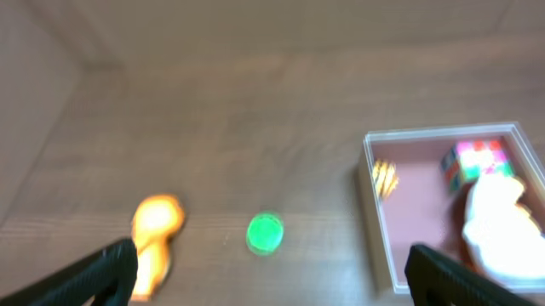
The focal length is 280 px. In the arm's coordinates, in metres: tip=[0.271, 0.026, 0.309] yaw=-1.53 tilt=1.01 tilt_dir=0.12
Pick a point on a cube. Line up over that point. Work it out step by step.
Cube: at (475, 157)
Spot straight below the gripper: (300, 303)
Gap right in the picture ~ 0.248 m
Gap up in the picture ~ 0.172 m
Picture right, in the arm's axes = (cos(yaw), sin(yaw)) = (cos(-1.53), sin(-1.53)) = (0.041, -0.999)
Picture up, in the arm's axes = (-sin(yaw), cos(yaw)) = (0.999, 0.041)
Move = gap right * picture right + gap up * picture up = 0.248 * (0.041, -0.999) + 0.172 * (0.999, 0.041) = (0.182, -0.241) m
Target = tip + move = (0.271, 0.026) + (0.182, -0.241) = (0.453, -0.215) m
Distance to move = sqrt(0.182**2 + (-0.241)**2) = 0.302 m
Already lined up (within 0.02 m)? 0.302 >= 0.02, so no
